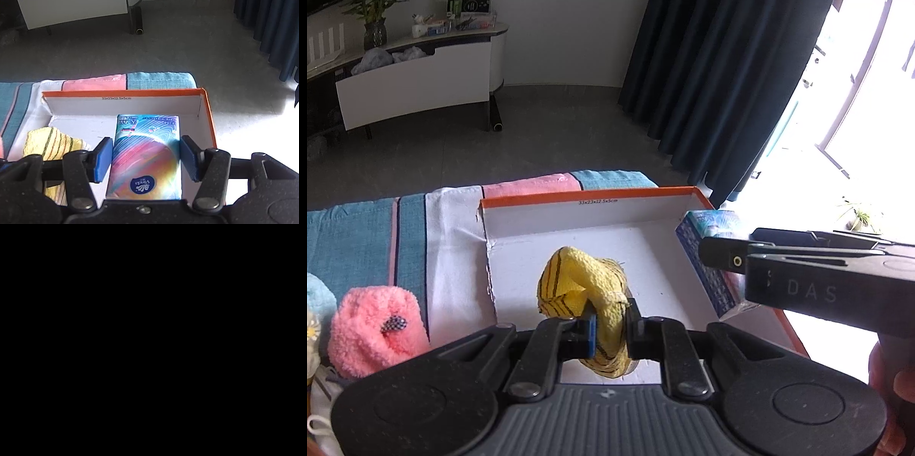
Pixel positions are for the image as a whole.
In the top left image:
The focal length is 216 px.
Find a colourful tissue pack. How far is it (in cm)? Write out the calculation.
Location: (146, 155)
Opposite edges: (112, 157), (179, 157)
Span in the image = 179 - 112 = 67 px
True span ≈ 3.7 cm
Depth = focal length · true span / span in the image = 216 · 3.7 / 67 = 11.9 cm
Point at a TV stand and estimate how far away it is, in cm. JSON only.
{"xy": [74, 0], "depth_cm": 99.8}
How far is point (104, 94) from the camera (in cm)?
28.2
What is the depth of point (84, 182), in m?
0.067
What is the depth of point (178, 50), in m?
1.112
